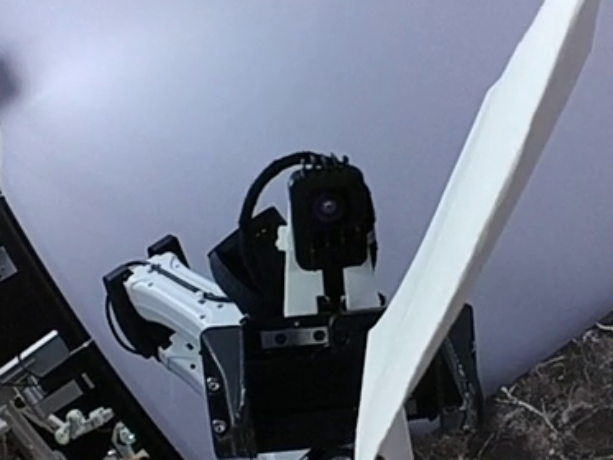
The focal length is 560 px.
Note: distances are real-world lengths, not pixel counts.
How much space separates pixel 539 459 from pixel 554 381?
0.459 feet

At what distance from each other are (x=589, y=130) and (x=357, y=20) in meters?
0.368

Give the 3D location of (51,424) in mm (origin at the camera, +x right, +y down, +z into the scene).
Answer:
(-612, 468, 1208)

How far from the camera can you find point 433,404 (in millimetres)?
286

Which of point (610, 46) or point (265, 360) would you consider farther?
point (610, 46)

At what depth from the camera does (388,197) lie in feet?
2.468

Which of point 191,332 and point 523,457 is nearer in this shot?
point 191,332

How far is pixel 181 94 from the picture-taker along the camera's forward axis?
740 millimetres

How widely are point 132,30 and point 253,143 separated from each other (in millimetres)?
238

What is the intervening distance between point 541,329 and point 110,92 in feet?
2.313

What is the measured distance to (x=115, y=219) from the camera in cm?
76.7

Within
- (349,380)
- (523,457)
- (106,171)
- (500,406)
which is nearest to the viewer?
(349,380)

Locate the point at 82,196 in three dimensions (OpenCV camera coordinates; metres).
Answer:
(-0.320, -0.044, 0.764)

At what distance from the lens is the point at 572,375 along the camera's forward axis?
2.125 feet

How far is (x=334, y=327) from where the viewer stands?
27.6cm

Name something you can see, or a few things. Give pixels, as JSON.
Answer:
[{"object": "letter", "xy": [488, 183]}]

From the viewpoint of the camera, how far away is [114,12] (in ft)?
2.381

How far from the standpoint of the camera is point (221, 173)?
75.4 cm
